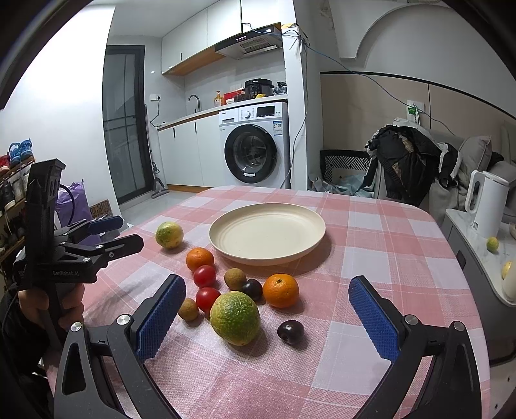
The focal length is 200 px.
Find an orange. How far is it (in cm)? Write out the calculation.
Pixel: (281, 290)
Opposite edges: (262, 291), (299, 291)
Apparent span = 299 - 262 = 37 px
Physical span: about 4.0 cm
Distance from the camera = focal length * physical span / apparent span = 200 * 4.0 / 37 = 21.6 cm
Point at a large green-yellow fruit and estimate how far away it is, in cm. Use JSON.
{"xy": [234, 317], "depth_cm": 15.5}
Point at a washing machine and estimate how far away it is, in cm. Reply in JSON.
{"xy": [253, 147], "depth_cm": 165.2}
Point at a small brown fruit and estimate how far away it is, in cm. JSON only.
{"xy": [188, 309], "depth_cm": 18.6}
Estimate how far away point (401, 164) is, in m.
0.847
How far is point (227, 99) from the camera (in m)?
1.868
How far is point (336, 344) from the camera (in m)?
0.159
